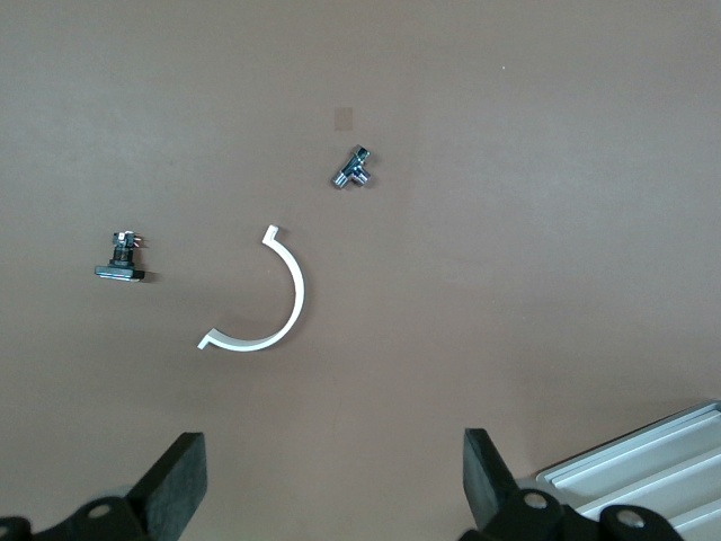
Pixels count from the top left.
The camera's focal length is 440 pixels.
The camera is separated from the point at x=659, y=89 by 55.9 cm.
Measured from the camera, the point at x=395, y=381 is 61.4 cm away.
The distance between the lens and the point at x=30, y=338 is 61.3 cm.
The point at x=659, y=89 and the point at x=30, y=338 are 91.7 cm apart.
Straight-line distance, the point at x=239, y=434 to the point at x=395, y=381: 23.9 cm.
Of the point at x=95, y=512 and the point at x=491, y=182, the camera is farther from the point at x=491, y=182.
